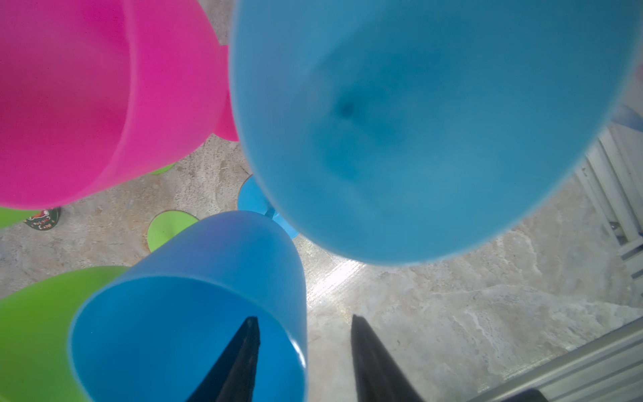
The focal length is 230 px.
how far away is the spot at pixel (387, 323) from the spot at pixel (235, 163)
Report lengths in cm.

Around 24.6 cm.

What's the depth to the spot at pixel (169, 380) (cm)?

Around 10.9 cm.

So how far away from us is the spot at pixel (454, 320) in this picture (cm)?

Around 26.4 cm.

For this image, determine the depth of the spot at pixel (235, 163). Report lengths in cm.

Around 22.5 cm.

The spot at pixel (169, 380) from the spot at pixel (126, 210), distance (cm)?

Around 20.3 cm.

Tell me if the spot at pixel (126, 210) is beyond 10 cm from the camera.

Yes.

